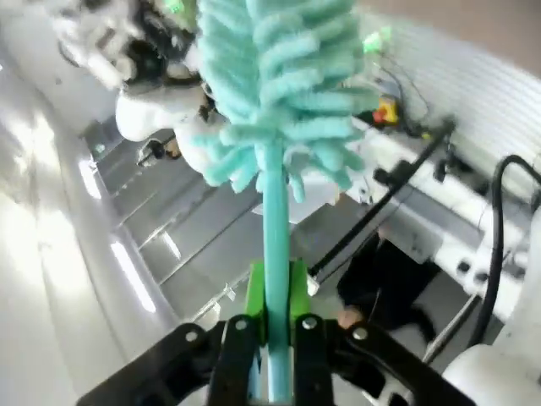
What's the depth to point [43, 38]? 3.71 metres
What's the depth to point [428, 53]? 0.72 metres
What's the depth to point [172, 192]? 4.25 metres
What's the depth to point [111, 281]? 2.69 metres
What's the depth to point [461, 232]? 1.00 metres
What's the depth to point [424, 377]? 0.07 metres
